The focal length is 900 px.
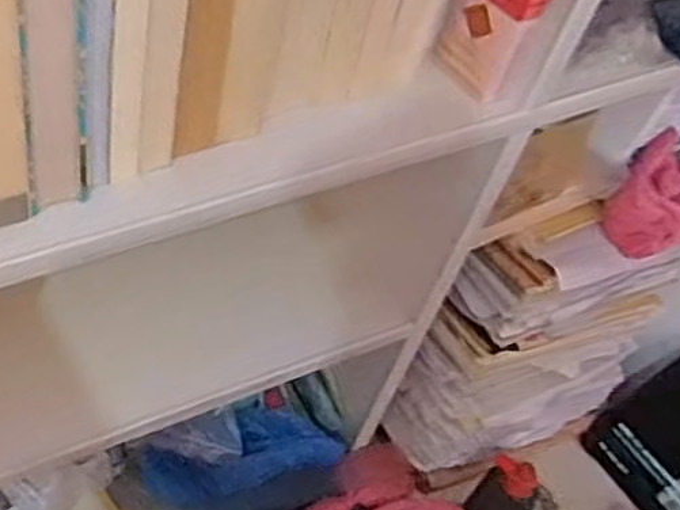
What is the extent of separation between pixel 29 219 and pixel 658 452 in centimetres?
72.5

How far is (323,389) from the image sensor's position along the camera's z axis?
2.944 ft

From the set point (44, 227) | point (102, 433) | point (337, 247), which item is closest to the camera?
point (44, 227)

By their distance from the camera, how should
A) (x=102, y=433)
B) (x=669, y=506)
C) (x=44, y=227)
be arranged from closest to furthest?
(x=44, y=227) → (x=102, y=433) → (x=669, y=506)

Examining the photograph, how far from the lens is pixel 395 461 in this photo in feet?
3.105

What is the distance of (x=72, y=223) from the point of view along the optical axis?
0.495 meters

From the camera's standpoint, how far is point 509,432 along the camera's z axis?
0.928m

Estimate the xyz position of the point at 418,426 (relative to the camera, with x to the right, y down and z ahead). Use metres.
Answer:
(0.070, 0.169, 0.915)

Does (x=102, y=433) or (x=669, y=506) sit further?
(x=669, y=506)

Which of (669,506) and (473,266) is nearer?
(473,266)

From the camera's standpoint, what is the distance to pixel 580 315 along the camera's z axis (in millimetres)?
860

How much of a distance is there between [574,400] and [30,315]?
56.1cm

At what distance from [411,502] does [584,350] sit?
0.715 ft

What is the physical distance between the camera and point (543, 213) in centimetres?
75.7

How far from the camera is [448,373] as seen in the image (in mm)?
859

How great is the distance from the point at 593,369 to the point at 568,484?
0.443ft

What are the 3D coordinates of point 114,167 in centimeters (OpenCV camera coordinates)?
(-12.7, -5.0, 49.7)

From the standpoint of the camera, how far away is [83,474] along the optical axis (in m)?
0.767

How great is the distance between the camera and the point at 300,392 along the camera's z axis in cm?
91.4

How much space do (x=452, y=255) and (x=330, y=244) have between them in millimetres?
103

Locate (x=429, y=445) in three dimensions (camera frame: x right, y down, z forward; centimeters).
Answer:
(8.0, 18.8, 91.8)

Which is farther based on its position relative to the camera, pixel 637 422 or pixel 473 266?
pixel 637 422

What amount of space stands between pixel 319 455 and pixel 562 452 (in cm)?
29.9
